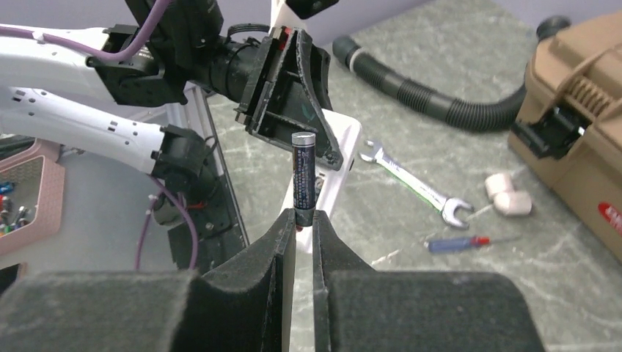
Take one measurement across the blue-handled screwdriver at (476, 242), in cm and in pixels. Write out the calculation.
Physical size: about 13.0 cm
Edge pixels: (427, 247), (516, 239)
Size in the image = sqrt((516 - 427)^2 + (247 - 239)^2) = 89 px
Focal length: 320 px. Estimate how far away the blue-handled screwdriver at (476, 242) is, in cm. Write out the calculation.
Distance = focal length * physical size / size in the image = 320 * 13.0 / 89 = 46.7 cm
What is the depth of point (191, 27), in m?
0.28
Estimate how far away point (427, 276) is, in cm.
3.3
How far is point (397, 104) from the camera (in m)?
0.63
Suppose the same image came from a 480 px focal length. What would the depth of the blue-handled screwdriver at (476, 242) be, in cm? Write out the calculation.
Distance = focal length * physical size / size in the image = 480 * 13.0 / 89 = 70.1 cm
